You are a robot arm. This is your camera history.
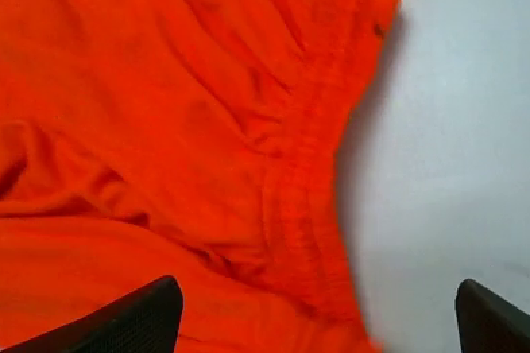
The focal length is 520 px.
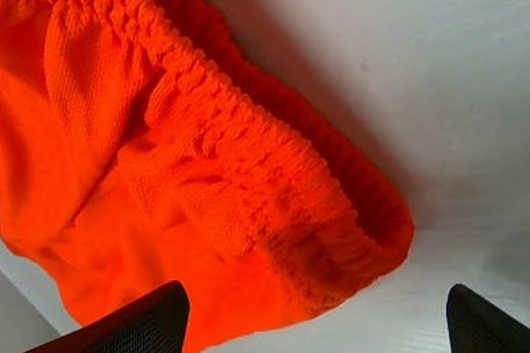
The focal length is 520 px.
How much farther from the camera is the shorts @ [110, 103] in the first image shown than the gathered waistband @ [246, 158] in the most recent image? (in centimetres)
19.5 cm
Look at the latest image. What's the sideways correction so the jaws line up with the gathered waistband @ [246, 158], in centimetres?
2.1 cm to the left
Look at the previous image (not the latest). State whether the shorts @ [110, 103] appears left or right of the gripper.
left
